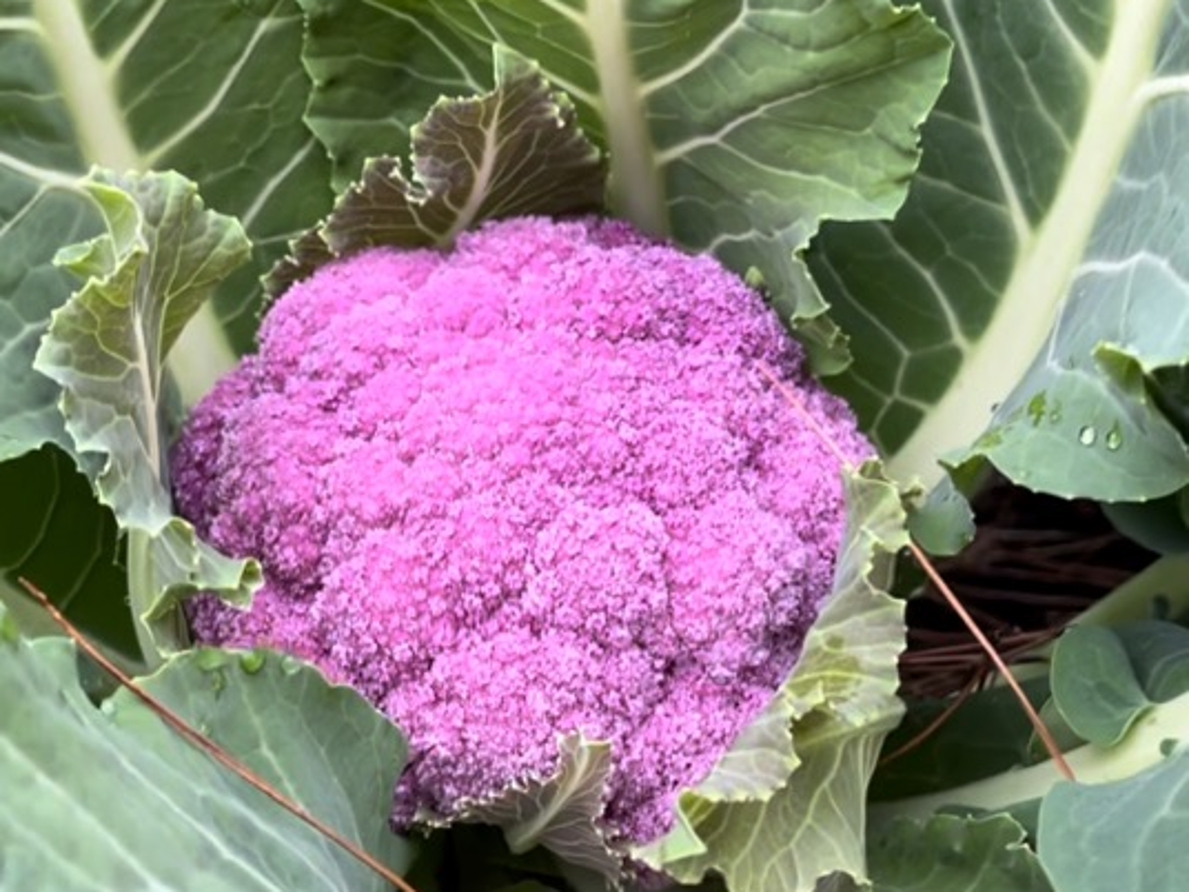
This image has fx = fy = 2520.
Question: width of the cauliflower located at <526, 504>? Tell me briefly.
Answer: The cauliflower located at <526, 504> is roughly 0.160 m across.

